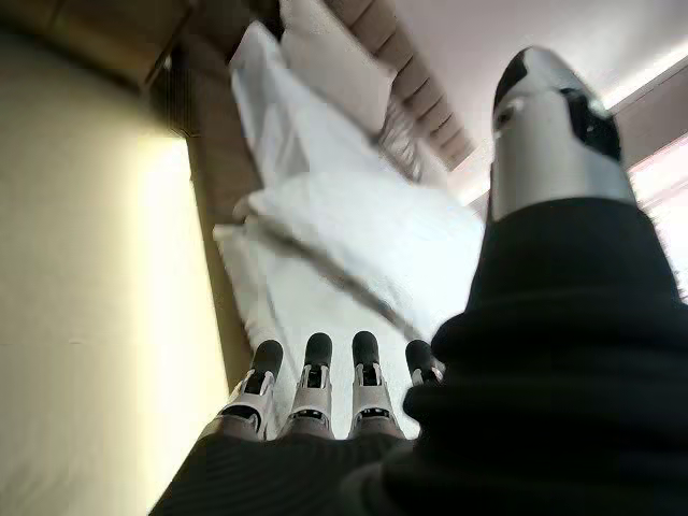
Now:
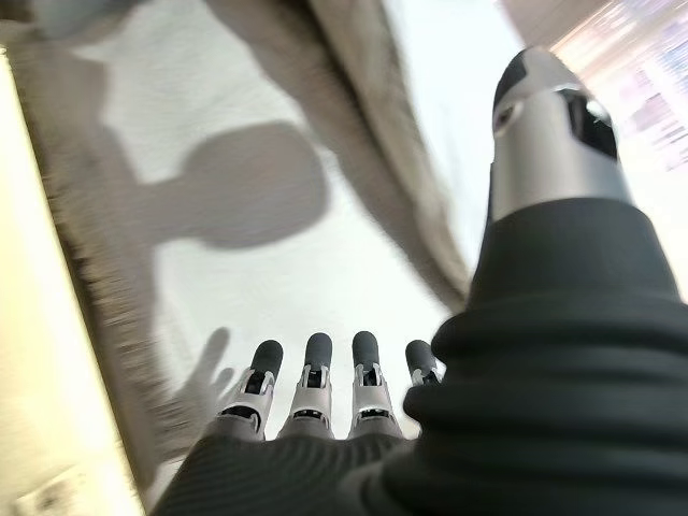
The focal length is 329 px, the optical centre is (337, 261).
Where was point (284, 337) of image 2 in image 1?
hidden
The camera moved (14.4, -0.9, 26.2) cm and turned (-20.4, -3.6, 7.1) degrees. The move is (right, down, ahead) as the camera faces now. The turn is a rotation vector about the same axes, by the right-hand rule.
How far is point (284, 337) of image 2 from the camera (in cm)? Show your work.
Match in image 1: hidden, so can't triangulate
Estimated depth ~ 29.2 cm
